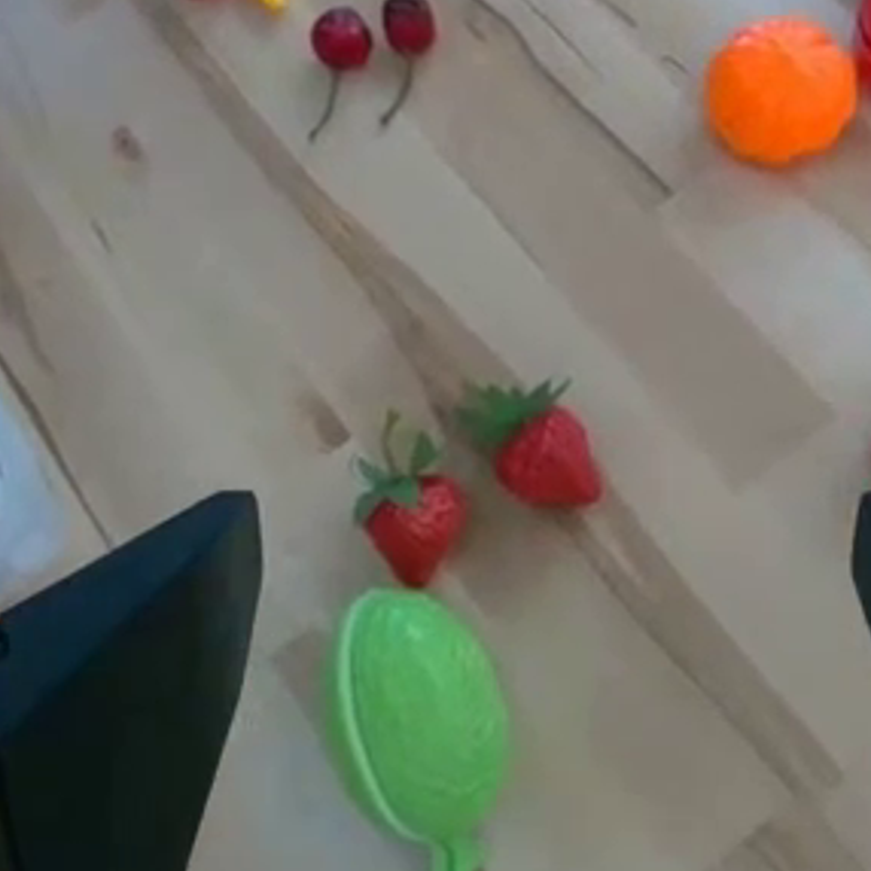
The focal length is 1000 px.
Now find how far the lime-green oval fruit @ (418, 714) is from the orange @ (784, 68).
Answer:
Approx. 23.8 centimeters.
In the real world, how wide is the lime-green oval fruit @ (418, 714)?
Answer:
Approx. 4.7 centimeters.
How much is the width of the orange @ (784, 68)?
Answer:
Approx. 4.9 centimeters.
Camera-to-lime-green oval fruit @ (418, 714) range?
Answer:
Approx. 26.6 centimeters.
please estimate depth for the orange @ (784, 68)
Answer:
Approx. 33.5 centimeters.
